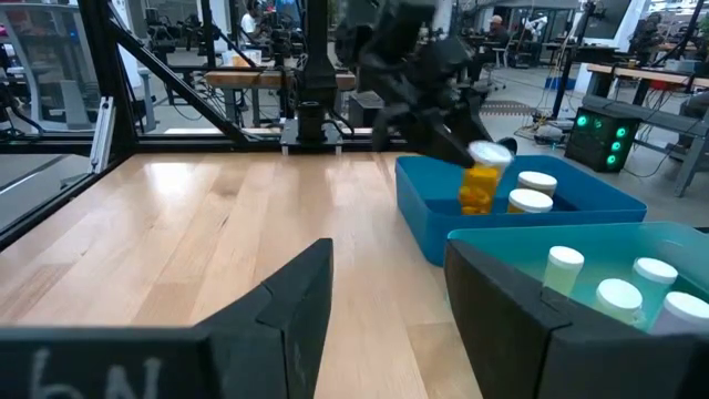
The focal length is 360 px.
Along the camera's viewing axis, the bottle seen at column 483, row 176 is 15.7 in out.
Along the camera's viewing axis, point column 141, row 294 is 12.9 in out.
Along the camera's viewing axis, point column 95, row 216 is 17.8 in out.
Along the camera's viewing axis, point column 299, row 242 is 16.3 in out.
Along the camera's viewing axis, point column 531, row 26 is 154.9 in out.
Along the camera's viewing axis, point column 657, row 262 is 12.0 in out.
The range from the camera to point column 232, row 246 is 15.8 in.
